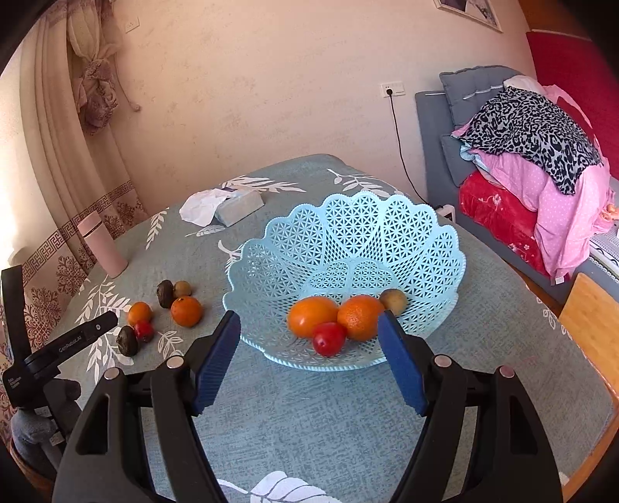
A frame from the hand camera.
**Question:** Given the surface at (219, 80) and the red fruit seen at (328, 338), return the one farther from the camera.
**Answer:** That would be the surface at (219, 80).

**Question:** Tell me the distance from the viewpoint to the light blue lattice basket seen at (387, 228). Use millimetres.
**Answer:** 263 millimetres or so.

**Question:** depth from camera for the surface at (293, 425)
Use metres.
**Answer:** Depth: 0.139 metres.

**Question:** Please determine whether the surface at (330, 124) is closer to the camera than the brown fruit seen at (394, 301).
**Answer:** Nope.

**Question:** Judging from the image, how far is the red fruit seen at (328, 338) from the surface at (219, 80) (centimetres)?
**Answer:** Straight line: 122.9 centimetres.

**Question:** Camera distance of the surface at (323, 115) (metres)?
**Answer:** Looks like 1.110 metres.

